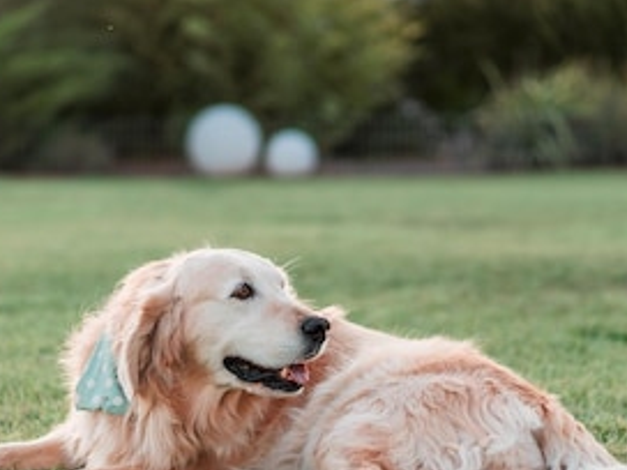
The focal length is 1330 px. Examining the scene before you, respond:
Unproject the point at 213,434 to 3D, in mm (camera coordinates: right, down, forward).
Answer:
(-202, 402, 2672)

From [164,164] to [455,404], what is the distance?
1565 centimetres

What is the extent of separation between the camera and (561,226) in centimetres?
885

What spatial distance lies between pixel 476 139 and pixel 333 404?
1550cm

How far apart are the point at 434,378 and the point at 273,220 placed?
22.6 ft

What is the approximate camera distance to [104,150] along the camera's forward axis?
17.7 m

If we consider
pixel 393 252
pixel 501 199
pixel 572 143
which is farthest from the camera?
pixel 572 143

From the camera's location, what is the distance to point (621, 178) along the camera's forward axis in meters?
15.1

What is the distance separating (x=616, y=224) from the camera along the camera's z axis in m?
8.97

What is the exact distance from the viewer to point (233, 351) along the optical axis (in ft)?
8.66

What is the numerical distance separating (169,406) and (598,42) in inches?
683

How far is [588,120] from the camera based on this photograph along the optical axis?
17459mm

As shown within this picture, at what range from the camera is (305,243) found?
25.3 feet

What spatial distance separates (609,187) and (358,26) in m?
5.73

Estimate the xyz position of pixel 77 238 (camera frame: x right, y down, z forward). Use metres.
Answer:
(-1.43, 0.02, 8.03)

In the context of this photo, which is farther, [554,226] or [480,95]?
[480,95]

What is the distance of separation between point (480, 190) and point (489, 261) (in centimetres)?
663

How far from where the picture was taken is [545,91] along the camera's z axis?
17367 millimetres

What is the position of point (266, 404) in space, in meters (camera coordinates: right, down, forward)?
(-0.10, 0.35, 2.76)

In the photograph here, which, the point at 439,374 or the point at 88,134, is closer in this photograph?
the point at 439,374

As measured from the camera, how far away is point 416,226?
354 inches

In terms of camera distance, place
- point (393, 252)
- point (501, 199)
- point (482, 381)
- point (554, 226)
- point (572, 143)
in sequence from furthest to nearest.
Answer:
point (572, 143) → point (501, 199) → point (554, 226) → point (393, 252) → point (482, 381)
